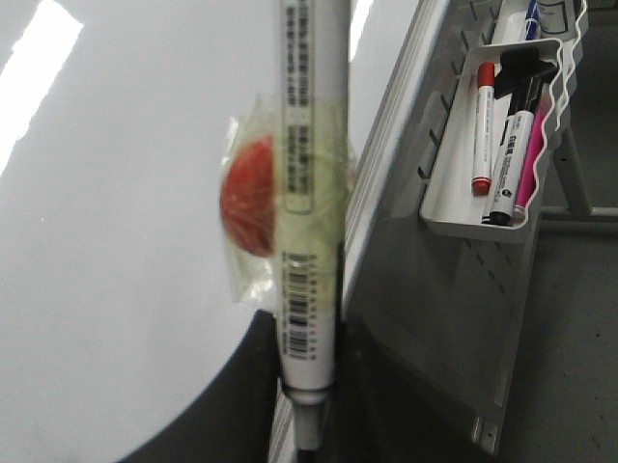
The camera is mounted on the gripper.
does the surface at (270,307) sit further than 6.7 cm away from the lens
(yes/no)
Yes

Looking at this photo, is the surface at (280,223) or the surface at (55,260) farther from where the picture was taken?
surface at (55,260)

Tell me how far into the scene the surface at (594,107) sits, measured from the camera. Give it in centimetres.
106.7

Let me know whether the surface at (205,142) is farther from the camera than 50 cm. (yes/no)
No

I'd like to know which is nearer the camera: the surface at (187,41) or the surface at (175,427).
surface at (175,427)

